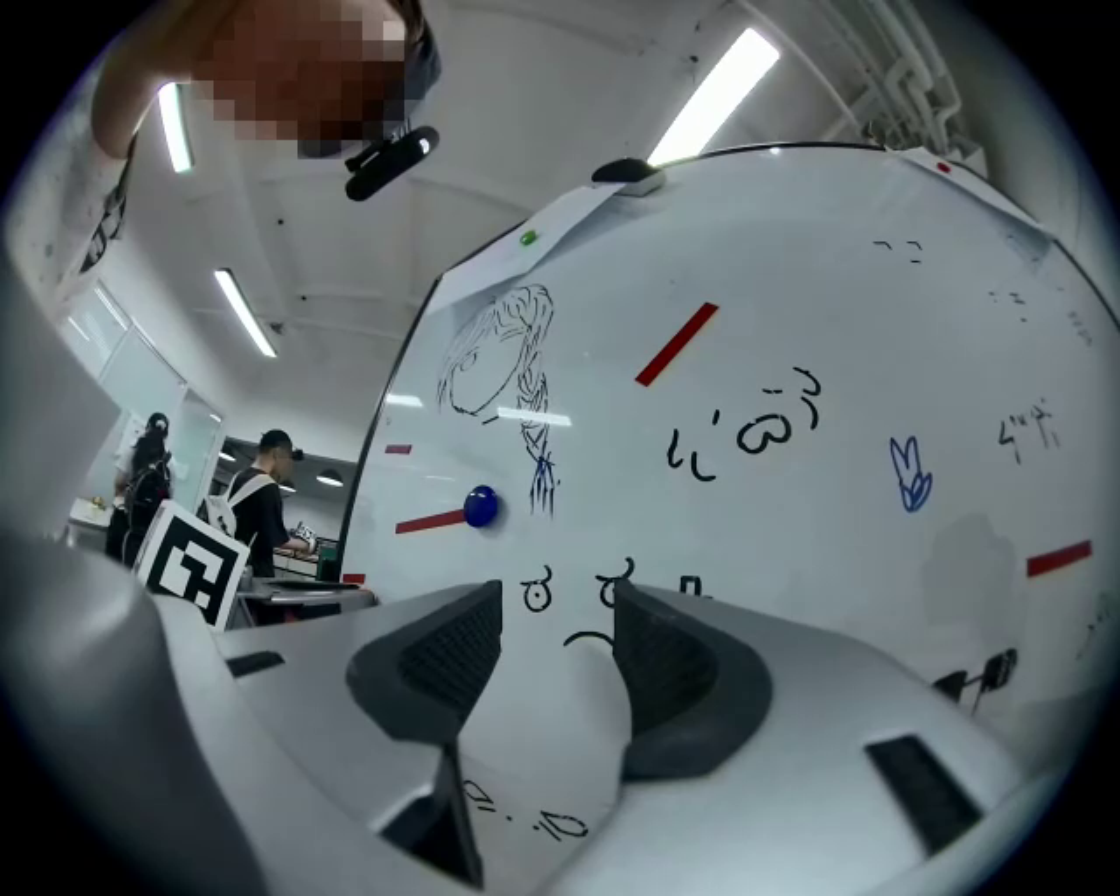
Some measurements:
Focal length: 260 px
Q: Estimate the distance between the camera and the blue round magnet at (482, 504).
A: 16.9 centimetres
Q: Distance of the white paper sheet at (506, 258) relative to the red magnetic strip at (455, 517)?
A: 37.8 centimetres
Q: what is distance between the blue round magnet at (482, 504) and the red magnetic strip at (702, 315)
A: 19.7 centimetres
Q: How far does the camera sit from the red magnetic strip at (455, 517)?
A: 19.1 centimetres
